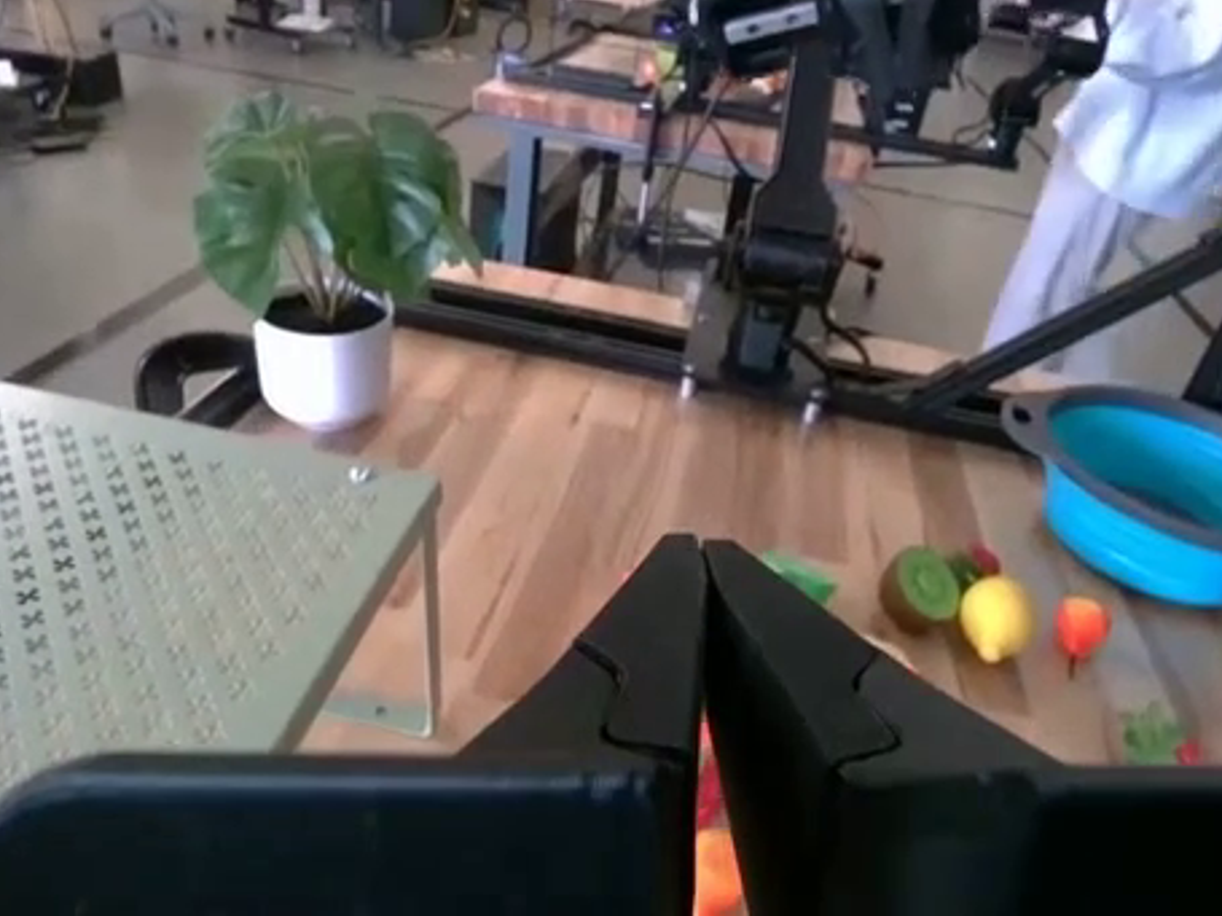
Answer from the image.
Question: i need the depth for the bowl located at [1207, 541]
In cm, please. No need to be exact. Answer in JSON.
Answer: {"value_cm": 54}

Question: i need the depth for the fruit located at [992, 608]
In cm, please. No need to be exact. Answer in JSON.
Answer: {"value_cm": 51}

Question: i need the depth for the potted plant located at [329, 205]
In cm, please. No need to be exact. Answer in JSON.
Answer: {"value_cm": 50}

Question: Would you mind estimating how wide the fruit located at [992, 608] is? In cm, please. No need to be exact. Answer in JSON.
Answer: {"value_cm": 4}

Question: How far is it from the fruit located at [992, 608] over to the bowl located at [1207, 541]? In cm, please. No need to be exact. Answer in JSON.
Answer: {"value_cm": 16}

